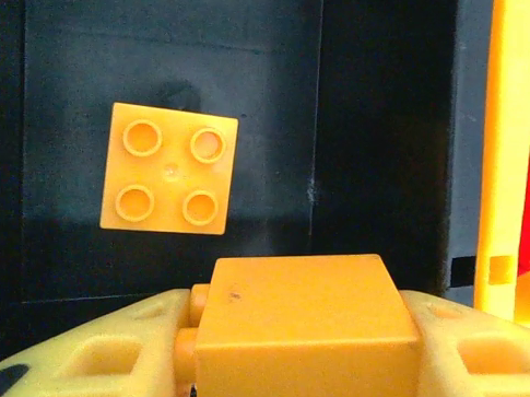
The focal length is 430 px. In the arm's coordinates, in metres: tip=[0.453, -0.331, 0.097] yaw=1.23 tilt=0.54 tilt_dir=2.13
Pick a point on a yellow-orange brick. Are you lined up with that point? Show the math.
Yellow-orange brick: pixel (298, 327)
Spot straight below the gripper: (295, 316)
Gap right in the picture ≈ -0.007 m
Gap up in the picture ≈ 0.008 m (measured in the arm's xy plane; from this camera angle, the point appears below the landing spot)
Picture right, in the arm's axes = (cos(yaw), sin(yaw)) = (cos(1.23), sin(1.23)) = (0.334, 0.942)
Picture up, in the arm's axes = (-sin(yaw), cos(yaw)) = (-0.942, 0.334)
Move = gap right · picture right + gap up · picture up = -0.007 · (0.334, 0.942) + 0.008 · (-0.942, 0.334) = (-0.010, -0.004) m
Goal = tip + move = (0.453, -0.331) + (-0.010, -0.004) = (0.443, -0.335) m
Distance to move = √((-0.010)² + (-0.004)²) = 0.011 m
Lined up (within 0.02 m)? 0.011 < 0.02, so yes
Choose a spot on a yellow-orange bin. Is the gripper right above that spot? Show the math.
Yellow-orange bin: pixel (506, 109)
Spot straight below the gripper: (295, 316)
Gap right in the picture ≈ 0.044 m
Gap up in the picture ≈ 0.045 m
Picture right, in the arm's axes = (cos(yaw), sin(yaw)) = (cos(1.23), sin(1.23)) = (0.334, 0.942)
Picture up, in the arm's axes = (-sin(yaw), cos(yaw)) = (-0.942, 0.334)
Move = gap right · picture right + gap up · picture up = 0.044 · (0.334, 0.942) + 0.045 · (-0.942, 0.334) = (-0.028, 0.056) m
Goal = tip + move = (0.453, -0.331) + (-0.028, 0.056) = (0.425, -0.275) m
Distance to move = √((-0.028)² + 0.056²) = 0.063 m
Lined up (within 0.02 m)? 0.063 ≥ 0.02, so no
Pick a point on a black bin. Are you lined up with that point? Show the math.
Black bin: pixel (167, 0)
Spot straight below the gripper: (295, 316)
Gap right in the picture ≈ -0.021 m
Gap up in the picture ≈ 0.085 m
Picture right, in the arm's axes = (cos(yaw), sin(yaw)) = (cos(1.23), sin(1.23)) = (0.334, 0.942)
Picture up, in the arm's axes = (-sin(yaw), cos(yaw)) = (-0.942, 0.334)
Move = gap right · picture right + gap up · picture up = -0.021 · (0.334, 0.942) + 0.085 · (-0.942, 0.334) = (-0.087, 0.009) m
Goal = tip + move = (0.453, -0.331) + (-0.087, 0.009) = (0.366, -0.322) m
Distance to move = √((-0.087)² + 0.009²) = 0.087 m
Lined up (within 0.02 m)? 0.087 ≥ 0.02, so no
